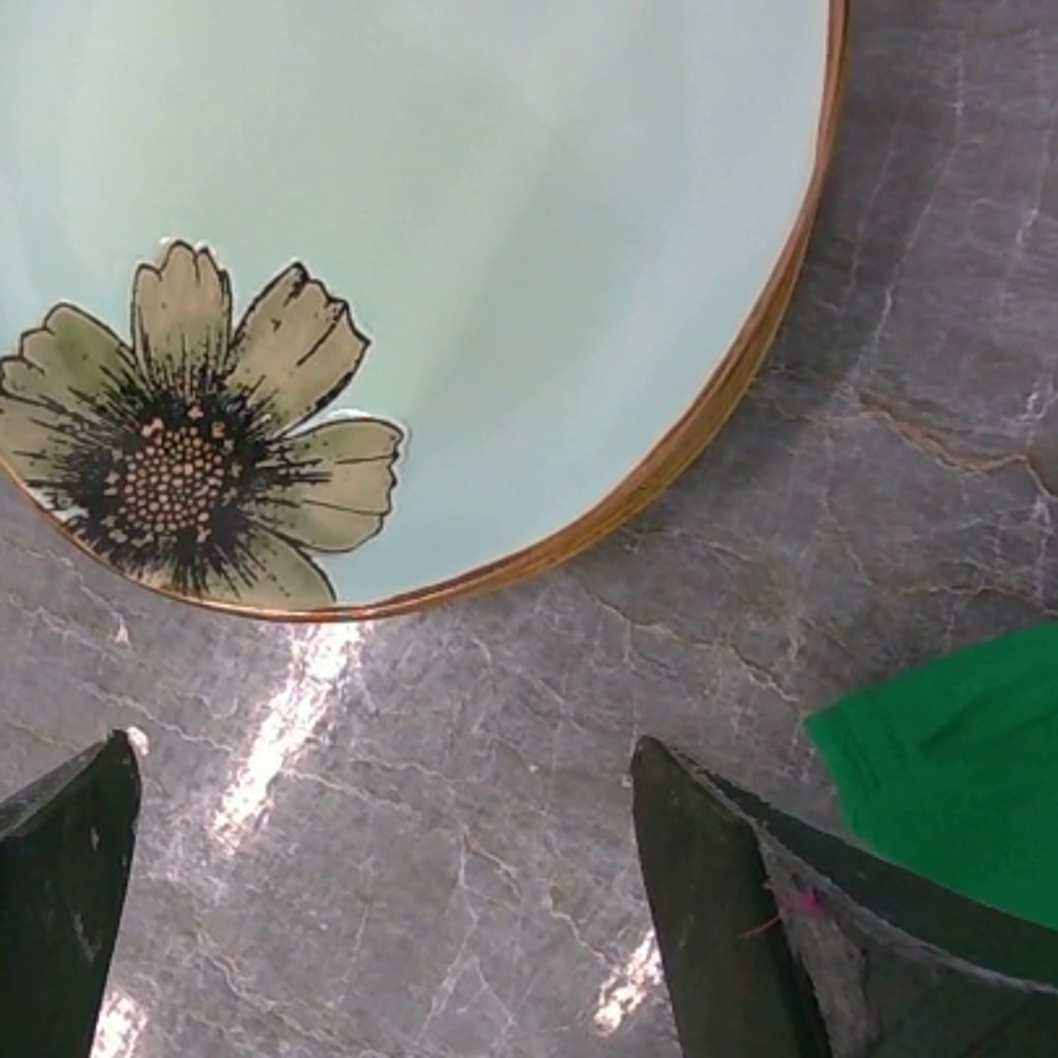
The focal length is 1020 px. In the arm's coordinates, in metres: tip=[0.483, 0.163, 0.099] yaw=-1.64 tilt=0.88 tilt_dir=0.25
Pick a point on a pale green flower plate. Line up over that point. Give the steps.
Pale green flower plate: at (340, 306)
Where the gripper would land: (518, 704)
Offset right in the picture: about -0.032 m
Offset up in the picture: about 0.085 m
Picture right, in the arm's axes = (cos(yaw), sin(yaw)) = (cos(-1.64), sin(-1.64)) = (-0.069, -0.998)
Picture up, in the arm's axes = (-sin(yaw), cos(yaw)) = (0.998, -0.069)
Move = offset right * picture right + offset up * picture up = -0.032 * (-0.069, -0.998) + 0.085 * (0.998, -0.069) = (0.087, 0.026) m
New position = tip + move = (0.483, 0.163) + (0.087, 0.026) = (0.570, 0.189) m
Length of the move = sqrt(0.087^2 + 0.026^2) = 0.091 m
Lined up already (within 0.02 m)? 0.091 >= 0.02, so no
